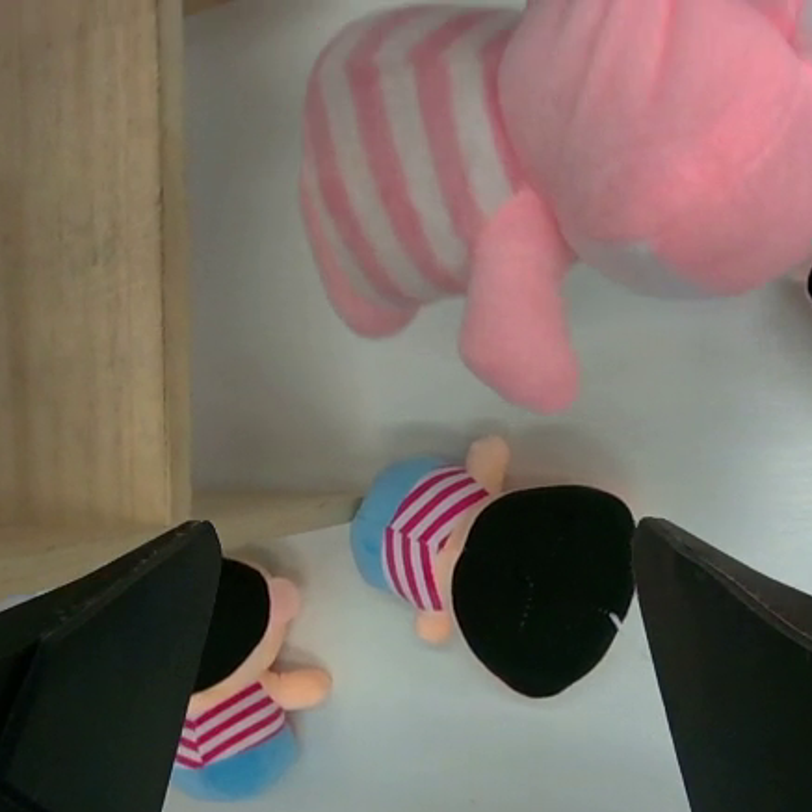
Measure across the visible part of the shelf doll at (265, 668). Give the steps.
Actual span ≈ 14.6 cm
Endpoints: (233, 799), (287, 581)
Span in the image = √((287 − 233)² + (799 − 581)²) = 225 px
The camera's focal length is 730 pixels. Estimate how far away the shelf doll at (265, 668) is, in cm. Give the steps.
Distance from the camera = focal length × actual span ÷ span in the image = 730 × 14.6 ÷ 225 = 47.4 cm
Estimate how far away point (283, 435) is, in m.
0.529
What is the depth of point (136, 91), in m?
0.305
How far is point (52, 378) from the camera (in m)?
0.325
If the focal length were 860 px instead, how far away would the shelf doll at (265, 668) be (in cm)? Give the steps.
Distance from the camera = focal length × actual span ÷ span in the image = 860 × 14.6 ÷ 225 = 55.8 cm
